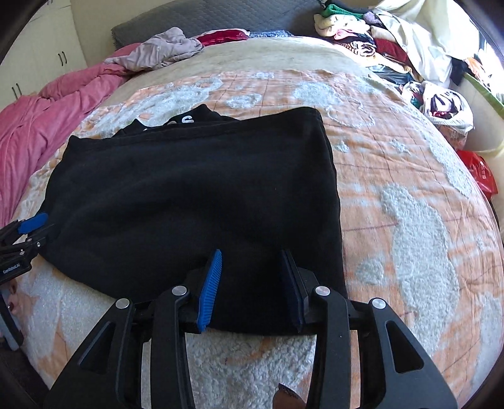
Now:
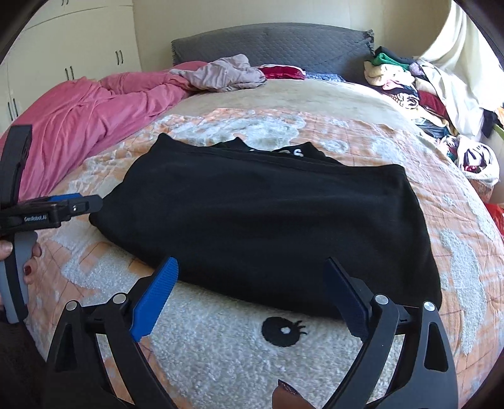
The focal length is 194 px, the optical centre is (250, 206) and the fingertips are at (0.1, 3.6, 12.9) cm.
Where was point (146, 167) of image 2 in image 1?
[58, 176]
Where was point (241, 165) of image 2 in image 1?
[131, 150]
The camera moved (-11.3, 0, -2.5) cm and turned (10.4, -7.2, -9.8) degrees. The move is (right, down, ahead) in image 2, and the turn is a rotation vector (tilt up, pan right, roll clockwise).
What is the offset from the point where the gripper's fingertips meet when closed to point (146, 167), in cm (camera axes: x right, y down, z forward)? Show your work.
In image 1: (58, 176)
Lens distortion: too large to triangulate
Estimated depth ≈ 26.3 cm
Right of the camera ≈ -16.1 cm
Down from the camera ≈ -6.0 cm
From the fingertips = (right, down, depth) - fingertips = (-16.1, -6.0, 26.3) - (0.1, 3.6, 12.9) = (-16.2, -9.6, 13.4) cm
Between the fingers? no
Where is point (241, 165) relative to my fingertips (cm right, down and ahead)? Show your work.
In image 1: (131, 150)
Lens distortion: too large to triangulate
Estimated depth ≈ 27.2 cm
Right of the camera ≈ -1.4 cm
Down from the camera ≈ -5.9 cm
From the fingertips = (right, down, depth) - fingertips = (-1.4, -5.9, 27.2) - (0.1, 3.6, 12.9) = (-1.5, -9.5, 14.3) cm
Between the fingers? no
